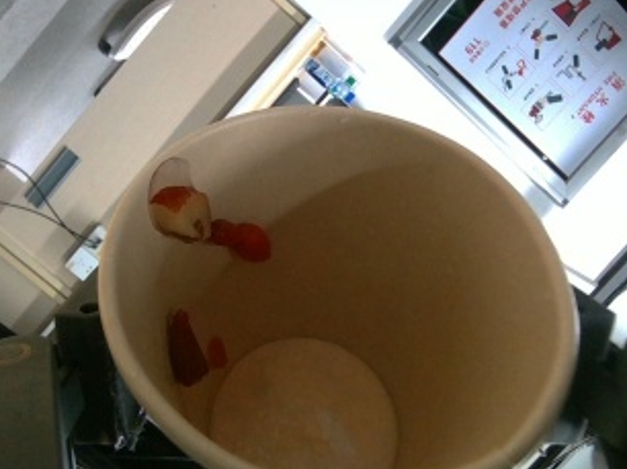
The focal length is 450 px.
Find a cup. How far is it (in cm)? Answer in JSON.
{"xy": [412, 252], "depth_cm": 10.8}
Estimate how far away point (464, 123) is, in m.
1.417
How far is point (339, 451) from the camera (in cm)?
12.1
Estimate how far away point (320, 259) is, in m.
0.128
